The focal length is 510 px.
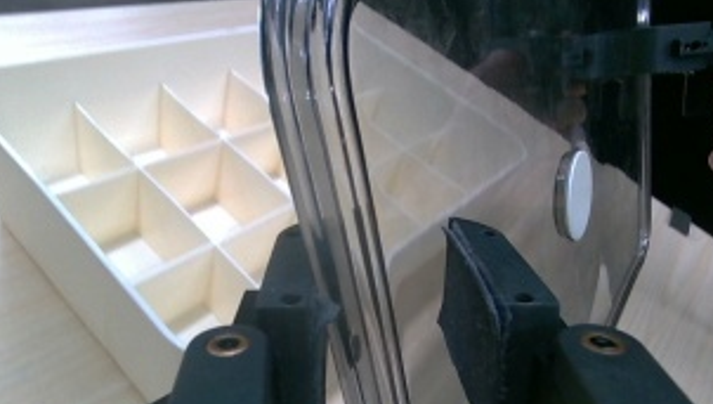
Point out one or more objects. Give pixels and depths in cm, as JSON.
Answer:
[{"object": "tray", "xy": [131, 194], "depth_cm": 27.0}]

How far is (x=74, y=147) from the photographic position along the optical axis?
0.984 ft

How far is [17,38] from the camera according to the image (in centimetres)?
39.8

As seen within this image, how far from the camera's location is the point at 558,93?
10.16 inches

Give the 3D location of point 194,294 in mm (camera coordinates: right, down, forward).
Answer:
(-82, 47, 256)

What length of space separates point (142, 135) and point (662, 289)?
1.422 feet

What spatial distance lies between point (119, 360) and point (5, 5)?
171.4 centimetres

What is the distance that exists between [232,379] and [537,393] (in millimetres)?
47

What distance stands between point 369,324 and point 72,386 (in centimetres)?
19.8

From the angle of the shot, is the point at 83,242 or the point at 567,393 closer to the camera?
the point at 567,393

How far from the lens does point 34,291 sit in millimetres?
248

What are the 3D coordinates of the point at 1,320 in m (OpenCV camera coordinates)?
(-0.168, 0.056, 0.232)

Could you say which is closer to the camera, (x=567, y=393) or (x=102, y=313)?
(x=567, y=393)

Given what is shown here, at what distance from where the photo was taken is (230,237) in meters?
0.251

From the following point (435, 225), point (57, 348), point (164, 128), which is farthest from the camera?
point (164, 128)

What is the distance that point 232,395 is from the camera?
0.199 feet

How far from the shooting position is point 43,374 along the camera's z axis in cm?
22.0

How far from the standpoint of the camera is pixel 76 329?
0.789 ft
